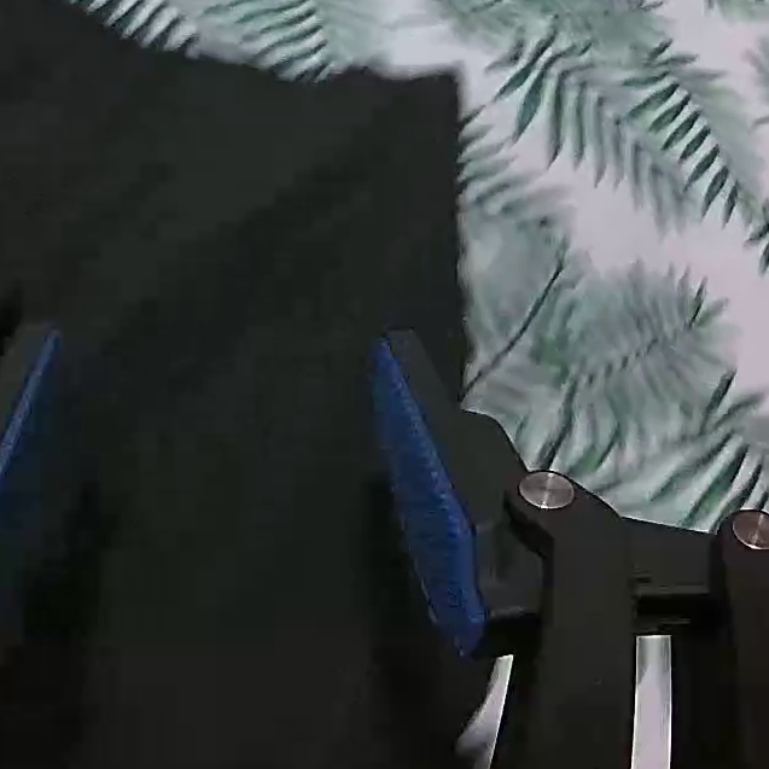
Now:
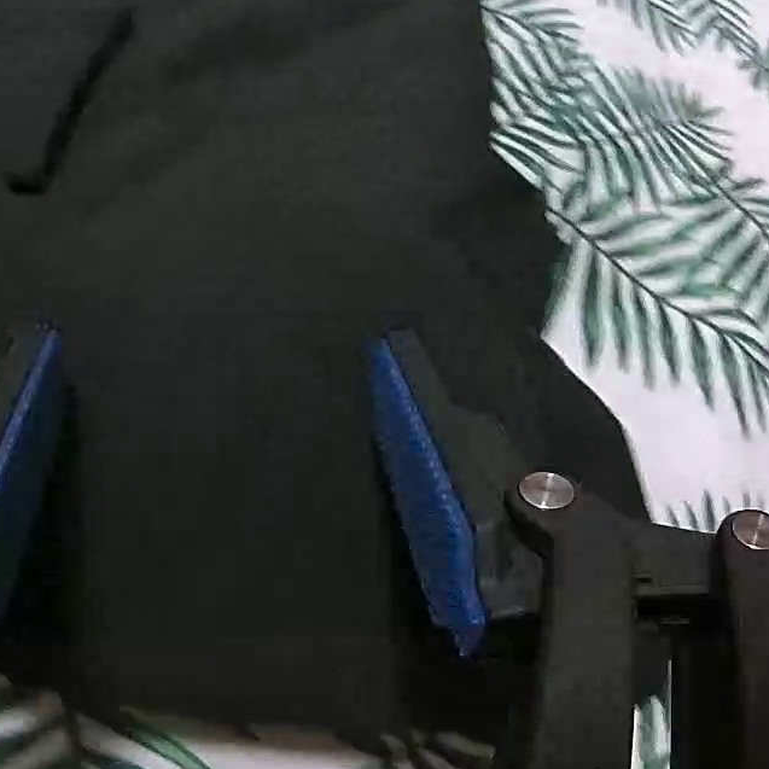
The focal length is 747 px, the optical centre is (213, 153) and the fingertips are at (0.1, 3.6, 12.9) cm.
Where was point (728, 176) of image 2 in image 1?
[727, 401]
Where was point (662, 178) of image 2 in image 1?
[654, 416]
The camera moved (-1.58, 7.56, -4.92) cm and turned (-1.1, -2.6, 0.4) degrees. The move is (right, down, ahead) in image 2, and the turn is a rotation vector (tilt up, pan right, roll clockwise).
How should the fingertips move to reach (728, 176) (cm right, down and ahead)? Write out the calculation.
Same point in image 1: (727, 401)
Lens distortion: too large to triangulate
Estimated depth ~ 25.9 cm
Right of the camera ~ 21.6 cm
Down from the camera ~ 1.0 cm
Offset = (right, down, depth) - fingertips = (21.6, 1.0, 25.9) - (0.1, 3.6, 12.9) = (21.5, -2.6, 13.0) cm
Between the fingers? no
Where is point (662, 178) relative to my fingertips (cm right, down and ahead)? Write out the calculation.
Same point in image 1: (654, 416)
Lens distortion: too large to triangulate
Estimated depth ~ 25.6 cm
Right of the camera ~ 17.7 cm
Down from the camera ~ 1.0 cm
Offset = (right, down, depth) - fingertips = (17.7, 1.0, 25.6) - (0.1, 3.6, 12.9) = (17.6, -2.6, 12.7) cm
Between the fingers? no
